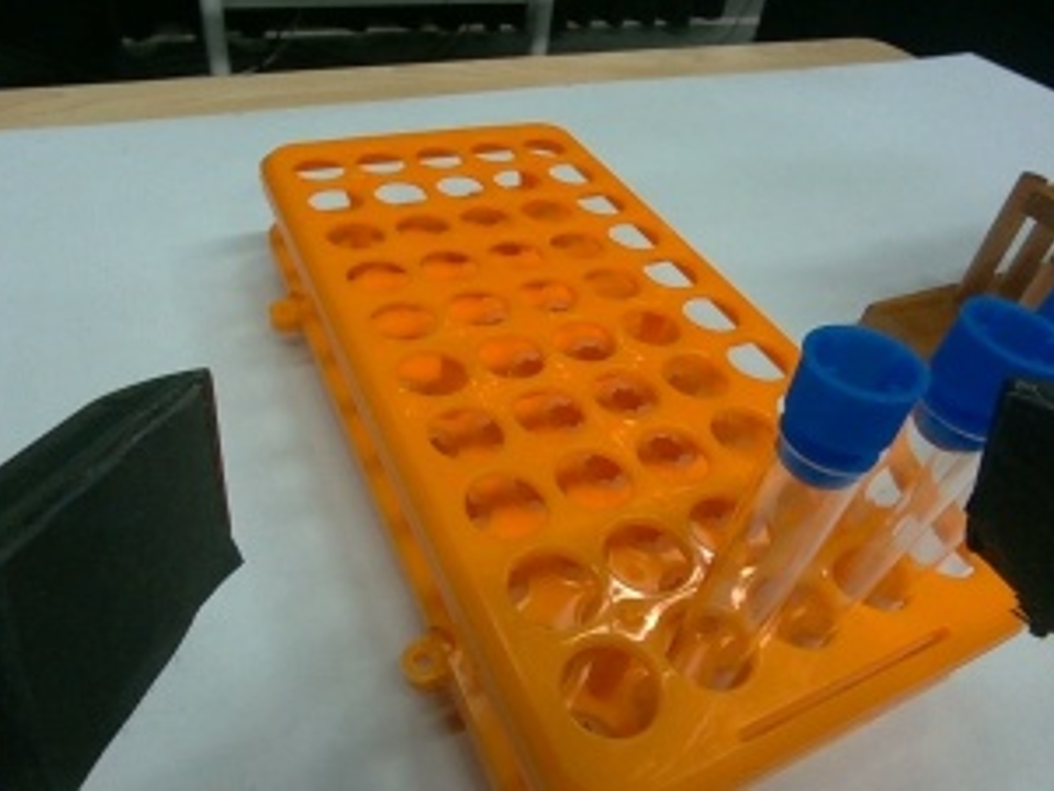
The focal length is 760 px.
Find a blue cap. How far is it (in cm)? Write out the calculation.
Location: (856, 383)
Edges: (827, 485), (875, 331)
Apparent size = sqrt((875 - 827)**2 + (485 - 331)**2) = 161 px
Actual size ~ 2.2 cm
Distance = focal length * actual size / apparent size = 760 * 2.2 / 161 = 10.4 cm
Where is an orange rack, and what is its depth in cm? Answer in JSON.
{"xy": [555, 365], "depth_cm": 20.4}
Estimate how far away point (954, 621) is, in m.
0.16
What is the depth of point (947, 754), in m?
0.19
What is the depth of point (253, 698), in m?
0.18
